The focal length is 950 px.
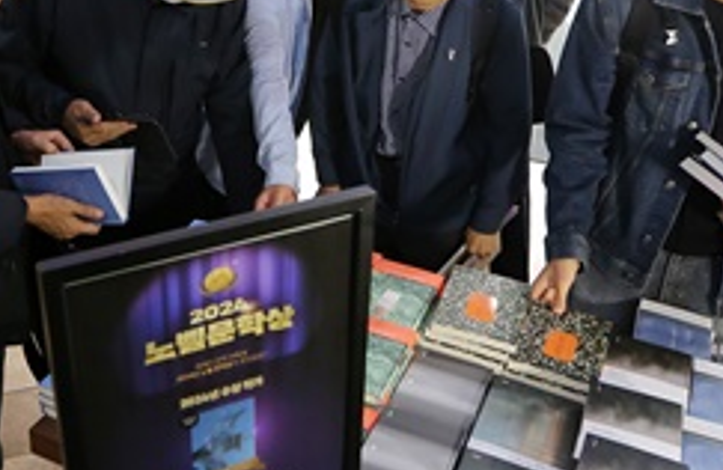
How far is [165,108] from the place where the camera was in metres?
2.08

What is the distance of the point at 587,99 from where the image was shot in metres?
2.13

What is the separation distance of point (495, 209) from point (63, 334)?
5.09 ft

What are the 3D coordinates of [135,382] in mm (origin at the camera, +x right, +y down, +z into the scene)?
(-259, 168, 1061)

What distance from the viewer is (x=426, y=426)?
159cm

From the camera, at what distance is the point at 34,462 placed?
2590 millimetres

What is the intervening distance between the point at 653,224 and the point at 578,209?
186 millimetres

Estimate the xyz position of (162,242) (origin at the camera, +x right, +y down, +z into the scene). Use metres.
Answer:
(-0.22, 0.01, 1.00)

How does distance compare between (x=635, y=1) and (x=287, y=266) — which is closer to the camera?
(x=287, y=266)

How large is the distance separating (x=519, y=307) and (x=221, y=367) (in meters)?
0.87

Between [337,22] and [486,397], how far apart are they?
1.05 metres

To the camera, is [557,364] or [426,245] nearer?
[557,364]

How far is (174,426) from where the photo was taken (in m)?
1.12

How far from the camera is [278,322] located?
1.16 metres

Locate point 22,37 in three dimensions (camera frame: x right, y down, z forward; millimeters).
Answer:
(-751, -441, 2005)

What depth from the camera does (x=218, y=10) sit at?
204 cm

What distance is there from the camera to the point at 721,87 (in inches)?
83.1

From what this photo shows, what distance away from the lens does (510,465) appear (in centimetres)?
153

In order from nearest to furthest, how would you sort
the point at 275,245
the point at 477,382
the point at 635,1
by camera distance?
the point at 275,245 < the point at 477,382 < the point at 635,1

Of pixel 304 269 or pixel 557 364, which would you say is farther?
pixel 557 364

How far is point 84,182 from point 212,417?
659 mm

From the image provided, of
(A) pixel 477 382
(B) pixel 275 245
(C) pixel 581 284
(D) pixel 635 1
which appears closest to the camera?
(B) pixel 275 245

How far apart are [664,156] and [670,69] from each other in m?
0.18
